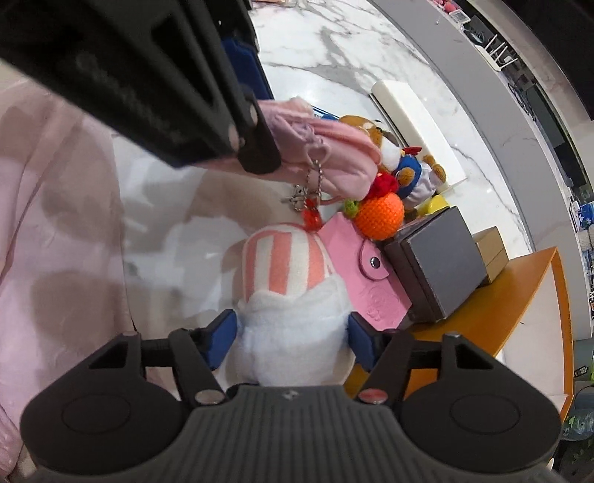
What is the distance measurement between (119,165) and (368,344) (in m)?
0.214

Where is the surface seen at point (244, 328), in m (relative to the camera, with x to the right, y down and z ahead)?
(-0.025, 0.038, 0.133)

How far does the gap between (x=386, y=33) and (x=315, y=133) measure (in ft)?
1.563

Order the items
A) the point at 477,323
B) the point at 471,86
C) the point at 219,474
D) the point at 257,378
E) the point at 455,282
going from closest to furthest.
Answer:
the point at 219,474
the point at 257,378
the point at 477,323
the point at 455,282
the point at 471,86

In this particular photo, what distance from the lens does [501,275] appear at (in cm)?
22.0

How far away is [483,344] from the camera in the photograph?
0.432ft

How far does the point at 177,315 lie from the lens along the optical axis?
0.176 metres

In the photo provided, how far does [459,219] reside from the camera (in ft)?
0.676

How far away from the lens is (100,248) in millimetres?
161

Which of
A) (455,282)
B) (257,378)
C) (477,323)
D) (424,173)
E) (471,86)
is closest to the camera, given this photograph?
(257,378)

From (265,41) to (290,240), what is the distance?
284mm

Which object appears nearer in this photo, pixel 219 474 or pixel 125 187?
pixel 219 474

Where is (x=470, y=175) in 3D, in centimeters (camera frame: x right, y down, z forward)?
(25.9, -11.3, 33.9)

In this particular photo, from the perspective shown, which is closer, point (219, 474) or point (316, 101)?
point (219, 474)

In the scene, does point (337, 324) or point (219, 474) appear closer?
point (219, 474)

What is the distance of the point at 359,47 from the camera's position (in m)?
0.330

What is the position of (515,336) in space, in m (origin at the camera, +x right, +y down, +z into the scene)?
(0.286, 0.109, 0.261)

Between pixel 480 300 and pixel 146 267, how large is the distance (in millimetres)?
265

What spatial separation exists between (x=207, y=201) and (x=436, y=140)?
262 mm

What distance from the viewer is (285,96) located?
0.828ft

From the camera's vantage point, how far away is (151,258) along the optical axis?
0.584ft

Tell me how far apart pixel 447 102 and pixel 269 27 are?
318 millimetres

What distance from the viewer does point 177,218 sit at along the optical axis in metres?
0.191
